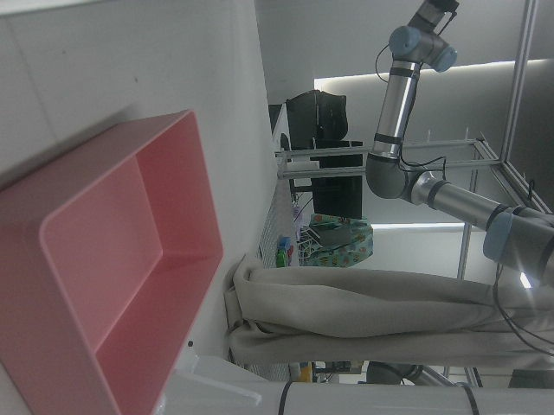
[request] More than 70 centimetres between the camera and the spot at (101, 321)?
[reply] no
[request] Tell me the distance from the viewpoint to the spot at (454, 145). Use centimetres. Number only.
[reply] 185.8
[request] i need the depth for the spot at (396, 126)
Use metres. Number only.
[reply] 1.130
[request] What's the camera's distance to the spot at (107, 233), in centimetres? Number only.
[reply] 50.3
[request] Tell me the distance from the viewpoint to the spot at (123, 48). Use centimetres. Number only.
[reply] 55.7
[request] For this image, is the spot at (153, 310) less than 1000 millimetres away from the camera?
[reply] yes
